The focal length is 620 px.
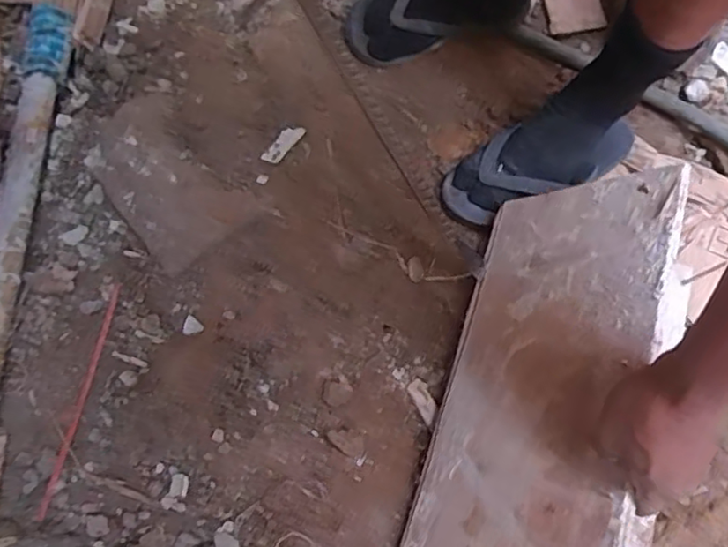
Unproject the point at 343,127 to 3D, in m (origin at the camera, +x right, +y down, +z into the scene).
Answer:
(-0.025, -0.173, 0.736)

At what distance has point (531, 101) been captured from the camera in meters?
0.83

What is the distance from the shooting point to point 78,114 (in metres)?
0.73

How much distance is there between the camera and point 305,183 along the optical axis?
72.3cm

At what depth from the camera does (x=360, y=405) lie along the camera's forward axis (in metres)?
0.65

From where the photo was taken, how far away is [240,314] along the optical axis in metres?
0.67

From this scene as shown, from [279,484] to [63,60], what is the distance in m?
0.53

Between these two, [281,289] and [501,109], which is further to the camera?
[501,109]

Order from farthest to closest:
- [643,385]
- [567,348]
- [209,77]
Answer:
1. [209,77]
2. [567,348]
3. [643,385]

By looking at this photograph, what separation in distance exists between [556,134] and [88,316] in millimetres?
571

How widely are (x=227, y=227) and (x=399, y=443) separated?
0.978 ft

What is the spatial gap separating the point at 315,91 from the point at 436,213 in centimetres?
24.1

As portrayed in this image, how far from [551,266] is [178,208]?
15.53 inches

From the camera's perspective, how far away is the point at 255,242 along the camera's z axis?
27.35 inches

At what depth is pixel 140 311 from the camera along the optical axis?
0.67 metres

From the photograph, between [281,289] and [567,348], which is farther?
[281,289]

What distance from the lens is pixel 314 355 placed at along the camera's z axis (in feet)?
2.17

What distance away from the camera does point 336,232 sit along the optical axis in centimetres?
71.6

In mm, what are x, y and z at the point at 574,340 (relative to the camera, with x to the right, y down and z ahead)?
(181, 57, 533)

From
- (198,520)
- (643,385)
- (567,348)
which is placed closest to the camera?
(643,385)

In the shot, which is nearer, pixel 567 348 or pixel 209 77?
pixel 567 348

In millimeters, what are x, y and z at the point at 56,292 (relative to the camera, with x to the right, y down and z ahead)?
(-328, 20, 662)

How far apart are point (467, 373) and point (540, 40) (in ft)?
1.68
